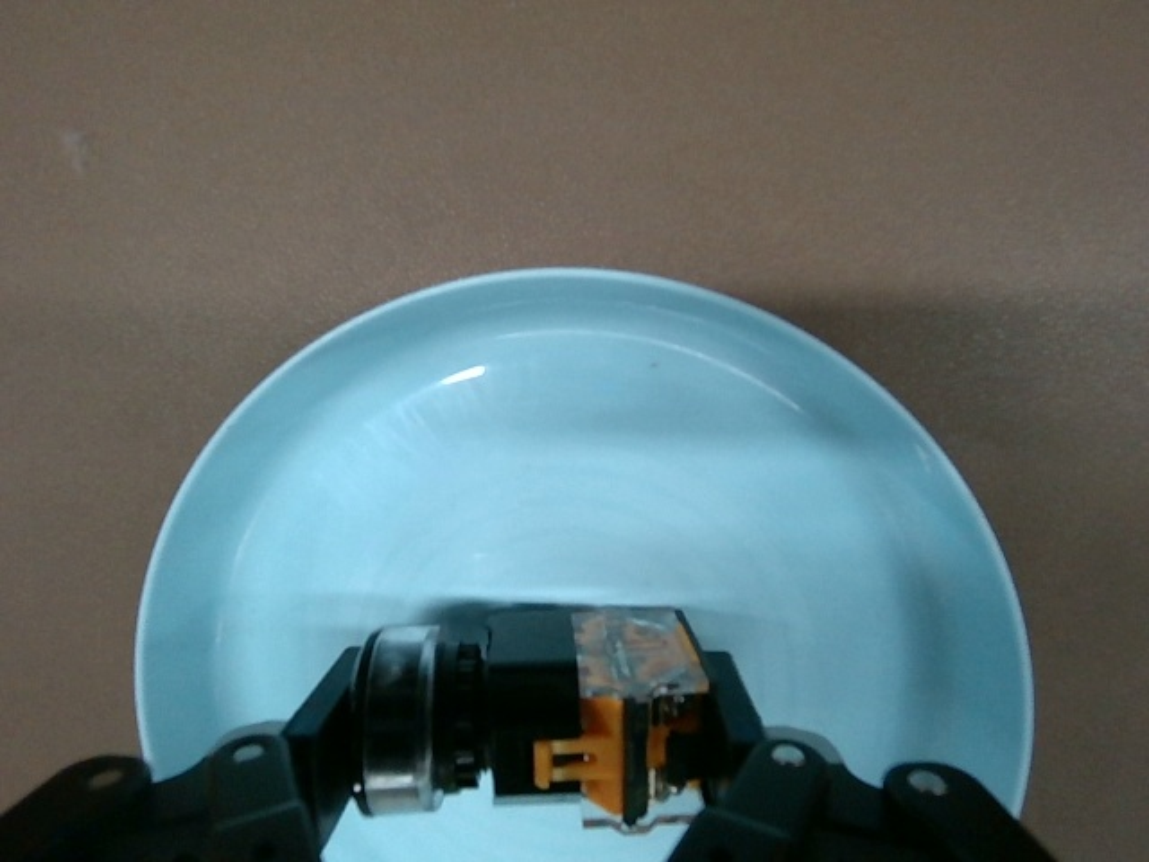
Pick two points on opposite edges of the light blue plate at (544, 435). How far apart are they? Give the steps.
Physical size ≈ 16.4 cm
Edge pixels: (169, 513), (996, 548)
Size in pixels = √((996 − 169)² + (548 − 513)²) = 828 px
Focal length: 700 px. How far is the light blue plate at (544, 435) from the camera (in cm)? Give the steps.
Distance from the camera = focal length × physical size / size in pixels = 700 × 16.4 / 828 = 13.9 cm
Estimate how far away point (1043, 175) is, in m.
0.138
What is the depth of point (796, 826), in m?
0.088
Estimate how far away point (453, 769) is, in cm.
12.7
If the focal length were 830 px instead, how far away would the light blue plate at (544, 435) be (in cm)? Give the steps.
Distance from the camera = focal length × physical size / size in pixels = 830 × 16.4 / 828 = 16.4 cm
